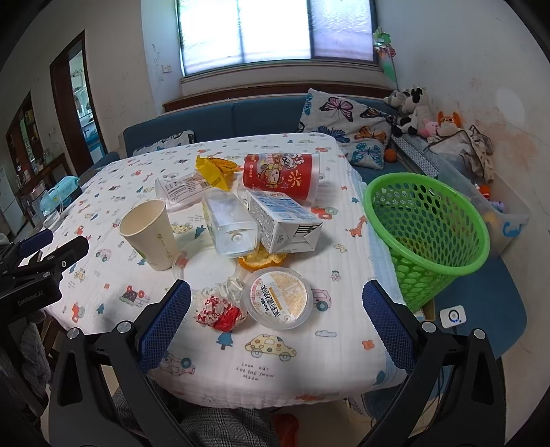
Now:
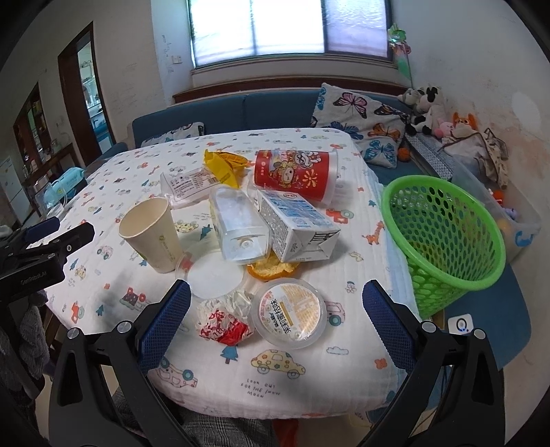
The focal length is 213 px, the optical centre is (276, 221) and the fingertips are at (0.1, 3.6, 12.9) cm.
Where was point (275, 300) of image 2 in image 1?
[264, 286]
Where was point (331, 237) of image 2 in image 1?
[315, 230]
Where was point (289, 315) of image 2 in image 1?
[278, 300]
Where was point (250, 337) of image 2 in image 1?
[243, 322]
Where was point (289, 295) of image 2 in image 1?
[278, 281]
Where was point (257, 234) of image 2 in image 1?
[247, 228]
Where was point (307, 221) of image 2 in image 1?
[292, 215]
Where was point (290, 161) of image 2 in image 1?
[276, 163]
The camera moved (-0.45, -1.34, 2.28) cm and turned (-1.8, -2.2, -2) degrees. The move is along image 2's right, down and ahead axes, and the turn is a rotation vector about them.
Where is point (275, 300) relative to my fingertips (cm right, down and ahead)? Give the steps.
Match in image 1: (264, 286)
Lens distortion: small
With the camera's turn undone = (264, 286) rotated by (1.8, 2.2, 2) degrees = (270, 278)
Disparity in y = 278 - 300 = -22 px
Pixels from centre = 278 - 221 = 57 px
Depth = (focal length * move down - pixels from centre * move ahead) / disparity = (213 * (-1.34) - 57 * 2.28) / (-22) = (-285.42 - 129.96) / (-22) = -415.38 / (-22) = 18.9 cm
Right of the camera: about -0.2 cm
Down from the camera: about 7.3 cm
From the fingertips = (right, down, depth) - fingertips = (-0.2, 7.3, 18.9) - (0.1, 3.6, 12.9) = (-0.3, 3.7, 6.0) cm
Between the fingers? no
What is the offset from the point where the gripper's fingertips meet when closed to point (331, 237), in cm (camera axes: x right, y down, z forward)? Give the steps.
Match in image 1: (315, 230)
Lens distortion: too large to triangulate
Estimated depth: about 22.3 cm
Right of the camera = (x - centre x) * depth / focal length = (331 - 276) * 22.3 / 213 = 5.8 cm
Down from the camera = (y - centre y) * depth / focal length = (237 - 221) * 22.3 / 213 = 1.7 cm
From the fingertips = (right, down, depth) - fingertips = (5.8, 1.7, 22.3) - (0.1, 3.6, 12.9) = (5.7, -1.9, 9.4) cm
Between the fingers? no
